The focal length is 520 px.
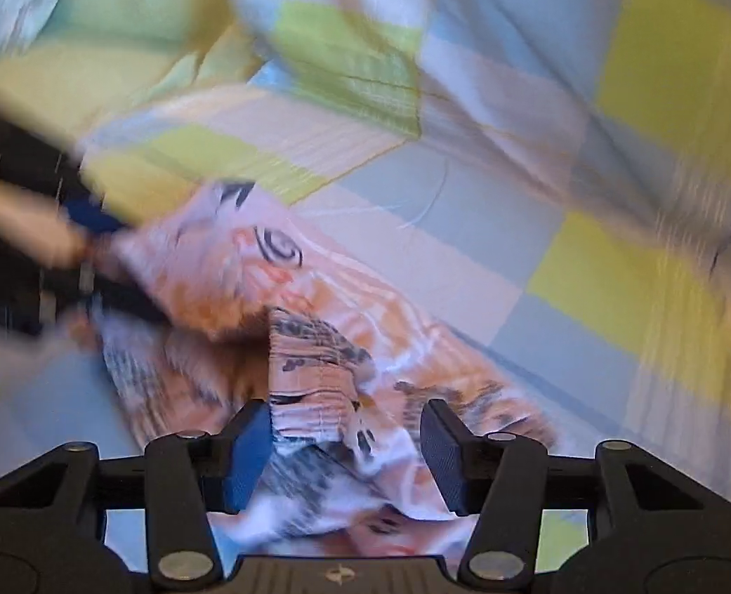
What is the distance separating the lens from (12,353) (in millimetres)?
203

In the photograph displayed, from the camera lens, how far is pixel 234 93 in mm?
464

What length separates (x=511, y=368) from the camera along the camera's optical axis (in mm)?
260

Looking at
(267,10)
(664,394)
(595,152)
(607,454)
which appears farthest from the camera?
(267,10)

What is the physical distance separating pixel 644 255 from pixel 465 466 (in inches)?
14.12

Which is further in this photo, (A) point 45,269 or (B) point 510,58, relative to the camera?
(B) point 510,58

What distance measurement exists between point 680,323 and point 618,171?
0.167m

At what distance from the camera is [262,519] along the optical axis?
0.158 m

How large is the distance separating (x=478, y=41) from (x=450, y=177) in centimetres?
13.8

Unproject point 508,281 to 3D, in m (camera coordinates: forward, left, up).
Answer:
(0.316, -0.089, 0.010)

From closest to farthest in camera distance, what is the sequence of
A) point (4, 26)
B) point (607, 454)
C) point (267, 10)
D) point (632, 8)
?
point (607, 454) < point (632, 8) < point (267, 10) < point (4, 26)

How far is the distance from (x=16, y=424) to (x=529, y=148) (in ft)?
1.459

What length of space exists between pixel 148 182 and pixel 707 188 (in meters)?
0.462

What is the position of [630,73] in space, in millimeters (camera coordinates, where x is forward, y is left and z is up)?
(379, -229, 191)

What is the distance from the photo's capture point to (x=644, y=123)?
1.296 ft

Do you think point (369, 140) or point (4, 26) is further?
point (4, 26)

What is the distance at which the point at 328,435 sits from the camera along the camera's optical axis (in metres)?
0.158

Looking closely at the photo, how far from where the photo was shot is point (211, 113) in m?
0.420

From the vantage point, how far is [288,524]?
15.9cm

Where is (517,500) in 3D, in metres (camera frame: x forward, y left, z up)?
(0.072, -0.023, -0.030)

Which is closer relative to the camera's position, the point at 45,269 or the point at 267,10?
the point at 45,269

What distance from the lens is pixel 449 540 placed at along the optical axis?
0.538 feet

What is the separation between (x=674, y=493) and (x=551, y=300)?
250 millimetres
